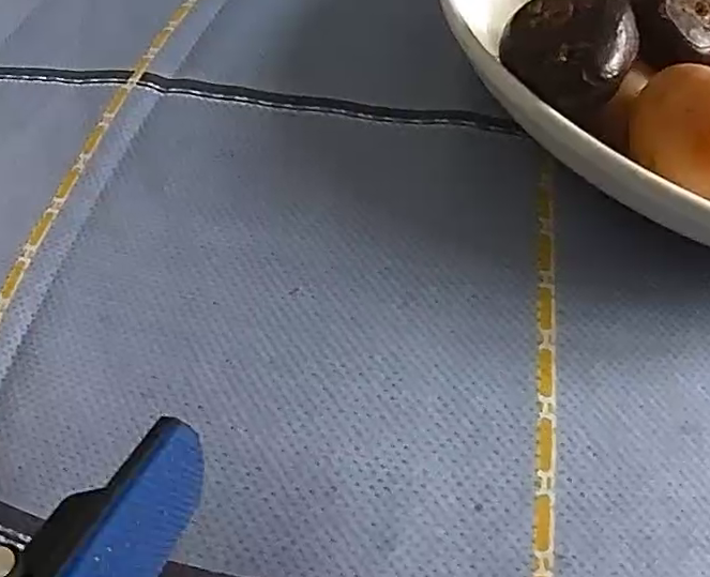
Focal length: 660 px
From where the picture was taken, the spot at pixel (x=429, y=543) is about 14.3 cm away.
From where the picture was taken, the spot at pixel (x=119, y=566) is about 8.9 cm away.
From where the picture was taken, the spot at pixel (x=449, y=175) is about 21.3 cm away.
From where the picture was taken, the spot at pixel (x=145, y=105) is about 23.3 cm away.
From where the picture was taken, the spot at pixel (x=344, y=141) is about 22.2 cm away.
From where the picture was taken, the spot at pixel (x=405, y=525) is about 14.6 cm away.
